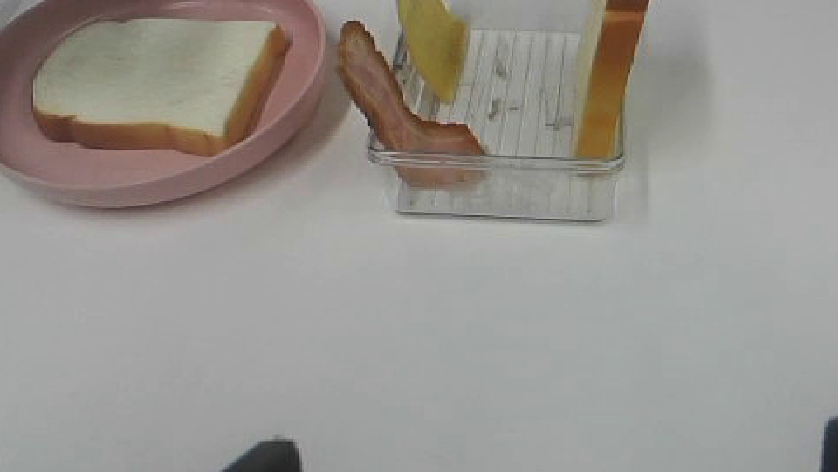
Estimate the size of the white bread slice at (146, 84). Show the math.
Physical size ≈ 13.5 cm
Endpoints: (34, 81), (266, 89)
Size in pixels = √((266 - 34)² + (89 - 81)²) = 232 px
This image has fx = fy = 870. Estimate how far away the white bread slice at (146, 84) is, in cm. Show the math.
Distance = focal length × physical size / size in pixels = 870 × 13.5 / 232 = 50.6 cm
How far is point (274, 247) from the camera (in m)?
0.465
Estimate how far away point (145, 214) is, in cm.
47.9
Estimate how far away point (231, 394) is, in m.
0.406
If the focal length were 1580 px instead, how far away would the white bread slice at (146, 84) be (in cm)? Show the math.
Distance = focal length × physical size / size in pixels = 1580 × 13.5 / 232 = 91.9 cm
